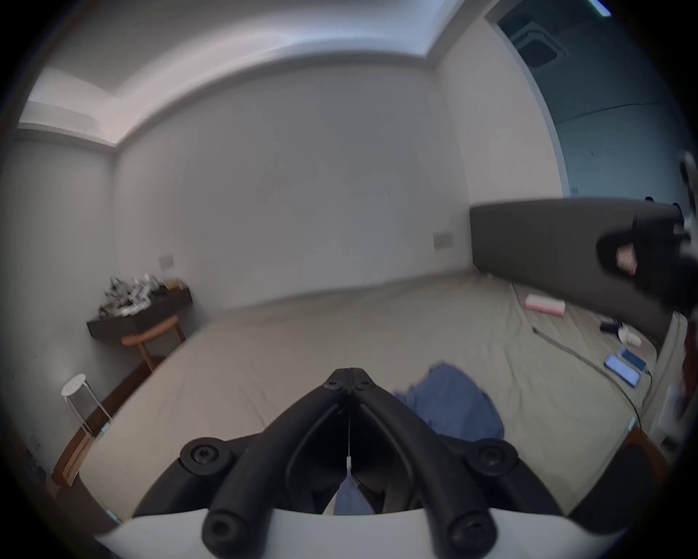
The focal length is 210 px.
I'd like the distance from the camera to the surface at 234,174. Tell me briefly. Somewhere near 1.18 metres.
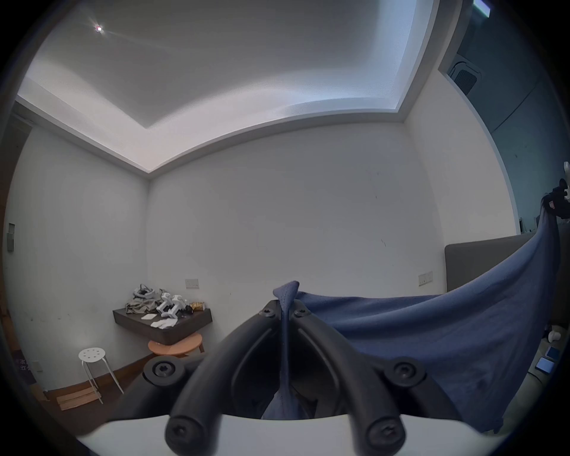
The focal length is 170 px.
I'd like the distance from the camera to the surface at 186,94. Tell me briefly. Somewhere near 1.09 metres.
